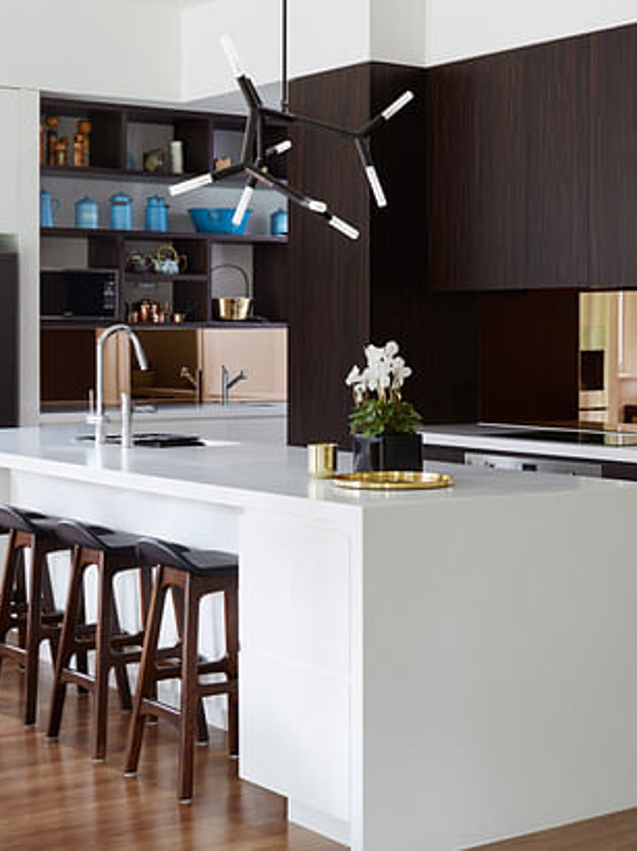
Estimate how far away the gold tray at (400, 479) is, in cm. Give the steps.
Opposite edges: (333, 482), (452, 479)
True size ≈ 32.4 cm
Apparent size = √((452 - 333)² + (482 - 479)²) = 119 px
Focal length ≈ 1540 px
Distance = focal length · true size / apparent size = 1540 · 32.4 / 119 = 419.3 cm
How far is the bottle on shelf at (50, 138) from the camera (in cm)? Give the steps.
Opposite edges: (51, 115), (51, 166)
True size ≈ 28.0 cm
Apparent size = 166 - 115 = 51 px
Distance = focal length · true size / apparent size = 1540 · 28.0 / 51 = 845.5 cm
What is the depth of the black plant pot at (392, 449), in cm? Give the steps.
Opposite edges: (353, 452), (423, 451)
True size ≈ 19.6 cm
Apparent size = √((423 - 353)² + (452 - 451)²) = 70 px
Distance = focal length · true size / apparent size = 1540 · 19.6 / 70 = 431.2 cm
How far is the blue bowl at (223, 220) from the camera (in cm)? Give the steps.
Opposite edges: (189, 217), (251, 217)
True size ≈ 35.8 cm
Apparent size = 251 - 189 = 62 px
Distance = focal length · true size / apparent size = 1540 · 35.8 / 62 = 889.2 cm
